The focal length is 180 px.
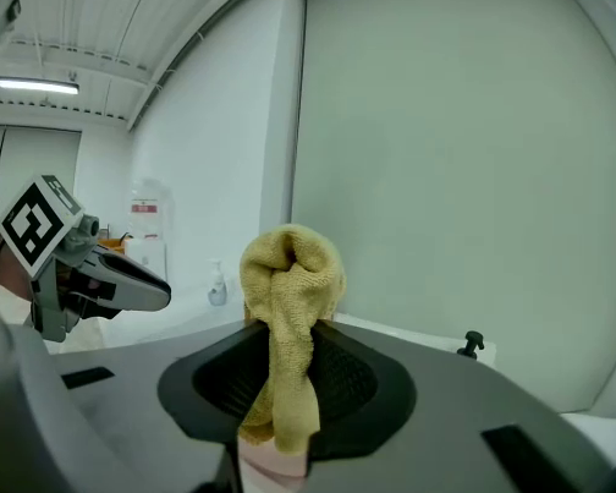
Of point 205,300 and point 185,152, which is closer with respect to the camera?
point 205,300

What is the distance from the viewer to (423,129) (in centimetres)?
49.6

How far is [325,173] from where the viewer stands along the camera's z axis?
0.681 m

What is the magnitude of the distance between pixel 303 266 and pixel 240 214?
0.682 meters

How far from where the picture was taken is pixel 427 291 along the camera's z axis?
21.57 inches

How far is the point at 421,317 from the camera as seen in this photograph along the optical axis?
1.834 feet

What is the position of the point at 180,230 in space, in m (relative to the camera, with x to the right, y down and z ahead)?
(-0.827, -0.095, 1.034)

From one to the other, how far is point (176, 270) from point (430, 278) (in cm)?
144.7

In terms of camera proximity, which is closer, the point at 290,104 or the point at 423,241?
the point at 423,241

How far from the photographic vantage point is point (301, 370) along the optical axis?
90 millimetres

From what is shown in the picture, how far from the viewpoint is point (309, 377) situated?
95 mm

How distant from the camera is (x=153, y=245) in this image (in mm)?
1159

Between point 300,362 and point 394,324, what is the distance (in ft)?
2.090

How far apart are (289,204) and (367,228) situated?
34.0 centimetres

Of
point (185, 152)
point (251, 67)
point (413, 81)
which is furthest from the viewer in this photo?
point (185, 152)

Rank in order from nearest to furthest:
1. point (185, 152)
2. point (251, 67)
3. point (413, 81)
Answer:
1. point (413, 81)
2. point (251, 67)
3. point (185, 152)

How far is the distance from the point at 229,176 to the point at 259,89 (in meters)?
0.401

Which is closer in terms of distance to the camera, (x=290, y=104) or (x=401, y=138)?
(x=401, y=138)

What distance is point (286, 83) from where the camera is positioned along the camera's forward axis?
2.063 ft

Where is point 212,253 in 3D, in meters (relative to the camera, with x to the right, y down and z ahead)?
(-0.468, 0.041, 0.833)

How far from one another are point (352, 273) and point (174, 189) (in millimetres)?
1275

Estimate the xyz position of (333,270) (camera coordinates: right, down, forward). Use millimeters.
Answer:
(12, 12, 89)

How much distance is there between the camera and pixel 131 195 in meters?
1.038
